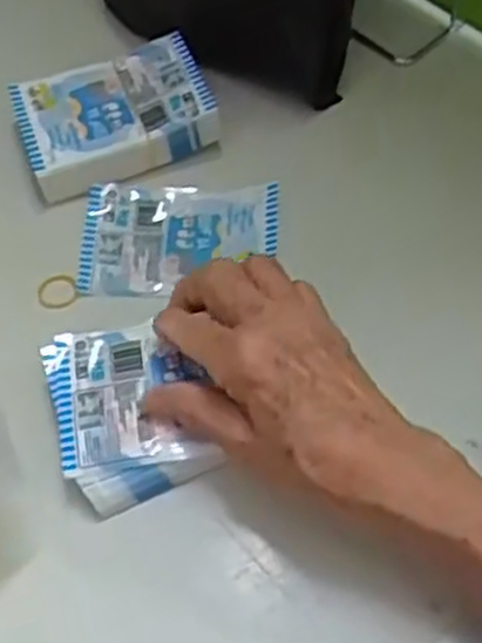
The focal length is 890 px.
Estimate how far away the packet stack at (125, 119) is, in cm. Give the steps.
Endpoints: (22, 147), (207, 85)
Actual size: about 11.0 cm
Size in pixels = sqrt((207 - 22)^2 + (147 - 85)^2) = 195 px
Depth = focal length * actual size / size in pixels = 890 * 11.0 / 195 = 50.2 cm
